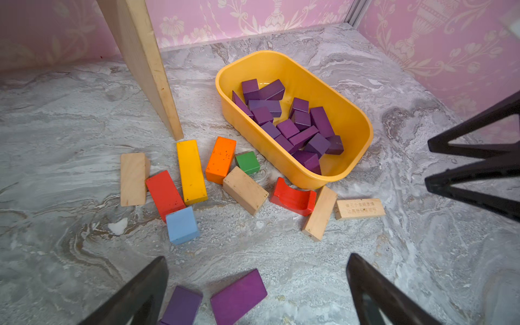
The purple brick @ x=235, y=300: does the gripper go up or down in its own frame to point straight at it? down
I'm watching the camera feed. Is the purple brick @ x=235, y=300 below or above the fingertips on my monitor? below
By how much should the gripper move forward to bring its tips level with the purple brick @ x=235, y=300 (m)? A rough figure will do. 0.05m
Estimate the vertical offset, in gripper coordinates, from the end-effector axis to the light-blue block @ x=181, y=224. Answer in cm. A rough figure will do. 7cm down
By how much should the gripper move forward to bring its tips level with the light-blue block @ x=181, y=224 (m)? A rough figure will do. 0.09m
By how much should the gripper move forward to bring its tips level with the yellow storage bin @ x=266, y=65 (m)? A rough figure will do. 0.33m
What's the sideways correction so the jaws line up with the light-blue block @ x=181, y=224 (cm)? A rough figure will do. 9cm left
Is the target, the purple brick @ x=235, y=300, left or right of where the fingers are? left
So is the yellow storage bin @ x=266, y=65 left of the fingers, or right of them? right
